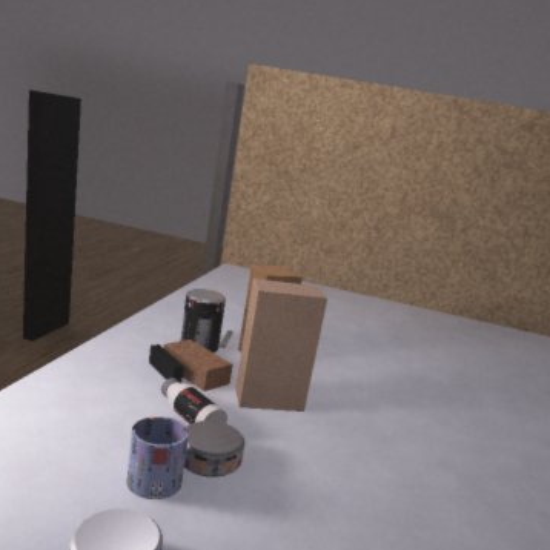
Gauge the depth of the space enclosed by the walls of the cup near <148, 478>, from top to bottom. 65 mm
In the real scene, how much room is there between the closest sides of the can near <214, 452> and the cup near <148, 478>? 11 mm
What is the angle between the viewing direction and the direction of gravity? 76°
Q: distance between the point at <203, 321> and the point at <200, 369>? 135 mm
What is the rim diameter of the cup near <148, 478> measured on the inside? 57 mm
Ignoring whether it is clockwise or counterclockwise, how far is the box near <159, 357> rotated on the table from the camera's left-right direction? 54°
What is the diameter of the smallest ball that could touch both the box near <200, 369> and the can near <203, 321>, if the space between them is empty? 20 mm
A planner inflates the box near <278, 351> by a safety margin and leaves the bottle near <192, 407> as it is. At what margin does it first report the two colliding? 66 mm
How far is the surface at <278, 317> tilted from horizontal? 90°
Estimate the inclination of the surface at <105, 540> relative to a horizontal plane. 0°
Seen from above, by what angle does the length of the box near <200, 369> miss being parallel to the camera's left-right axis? 44°
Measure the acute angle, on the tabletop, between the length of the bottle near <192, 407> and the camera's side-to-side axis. 49°
